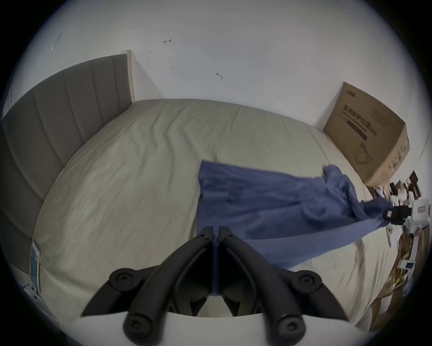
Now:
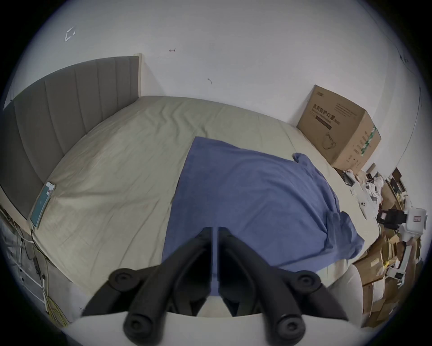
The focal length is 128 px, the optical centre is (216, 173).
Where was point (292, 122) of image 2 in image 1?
[319, 125]
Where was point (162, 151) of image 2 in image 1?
[146, 217]
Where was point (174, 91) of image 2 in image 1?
[175, 92]
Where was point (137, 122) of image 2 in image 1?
[118, 149]
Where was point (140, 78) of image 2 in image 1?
[132, 80]
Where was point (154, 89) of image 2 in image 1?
[150, 91]
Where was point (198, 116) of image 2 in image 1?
[206, 130]
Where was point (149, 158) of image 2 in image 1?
[127, 234]
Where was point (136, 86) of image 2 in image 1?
[126, 90]
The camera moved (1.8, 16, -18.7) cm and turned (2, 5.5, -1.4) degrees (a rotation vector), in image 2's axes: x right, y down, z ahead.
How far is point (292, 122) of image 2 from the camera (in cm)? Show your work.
In image 1: (319, 125)
Lens distortion: too large to triangulate
Estimated depth ~ 107.2 cm
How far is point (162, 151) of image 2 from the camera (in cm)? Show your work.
In image 1: (146, 217)
Lens distortion: too large to triangulate
Estimated depth ~ 38.3 cm
